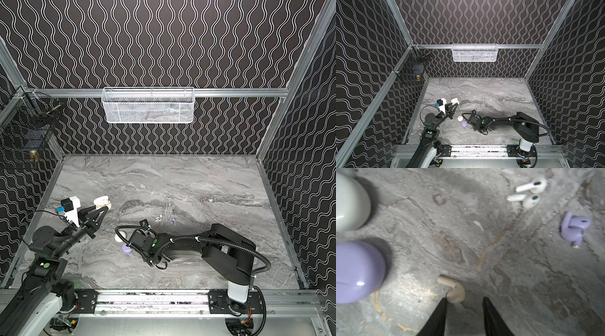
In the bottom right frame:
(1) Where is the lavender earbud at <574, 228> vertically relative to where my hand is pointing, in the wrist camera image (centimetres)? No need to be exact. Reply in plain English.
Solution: Looks like 6cm up.
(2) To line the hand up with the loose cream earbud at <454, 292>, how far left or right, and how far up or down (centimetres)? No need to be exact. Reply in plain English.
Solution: Approximately 1cm to the left and 0cm up.
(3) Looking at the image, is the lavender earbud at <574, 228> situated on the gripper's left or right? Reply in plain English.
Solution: The lavender earbud at <574, 228>? right.
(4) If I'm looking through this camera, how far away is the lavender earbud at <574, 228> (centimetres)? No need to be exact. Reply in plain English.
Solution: I'd say 10cm.
